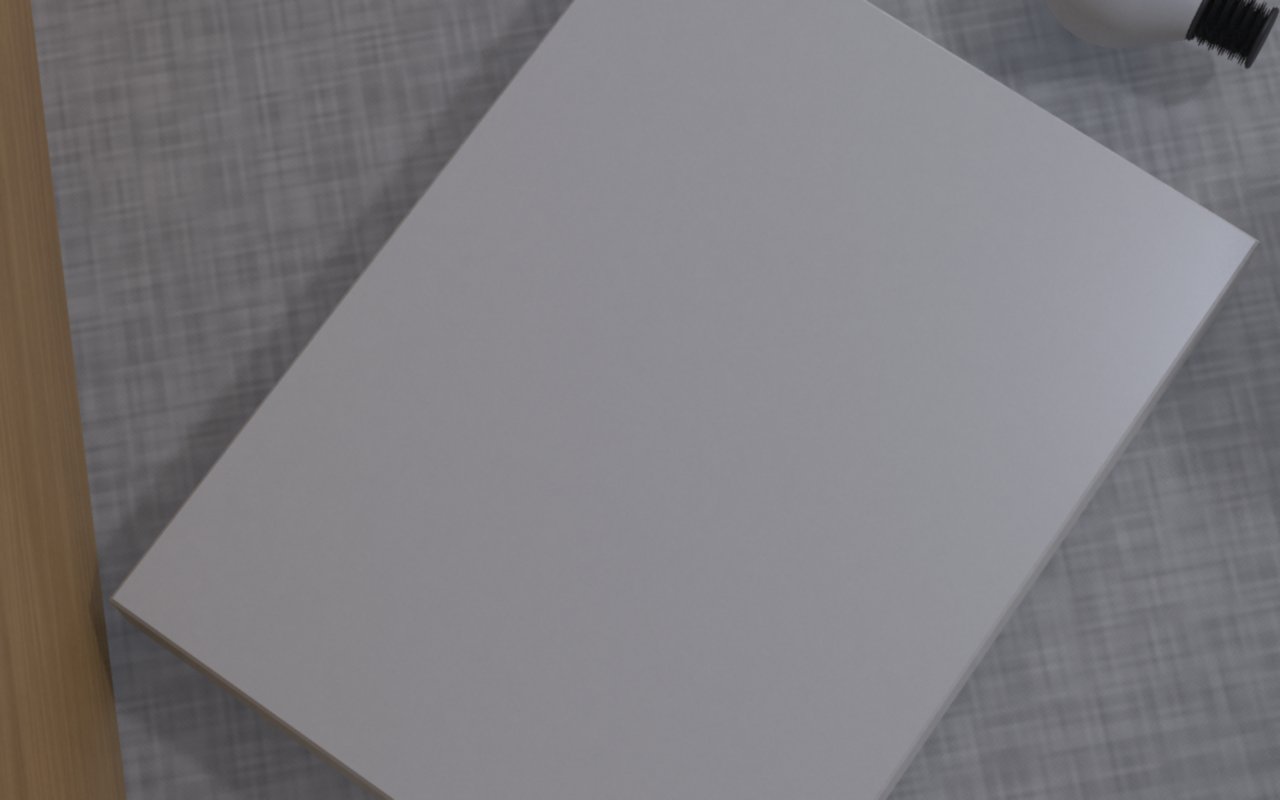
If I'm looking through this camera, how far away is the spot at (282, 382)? About 0.669 meters
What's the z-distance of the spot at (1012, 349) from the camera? About 0.663 meters
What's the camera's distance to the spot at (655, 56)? About 0.690 meters
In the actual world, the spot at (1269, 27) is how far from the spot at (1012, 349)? About 0.104 meters
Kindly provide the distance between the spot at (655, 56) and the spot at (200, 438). About 0.144 meters
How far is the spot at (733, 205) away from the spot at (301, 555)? About 0.131 meters
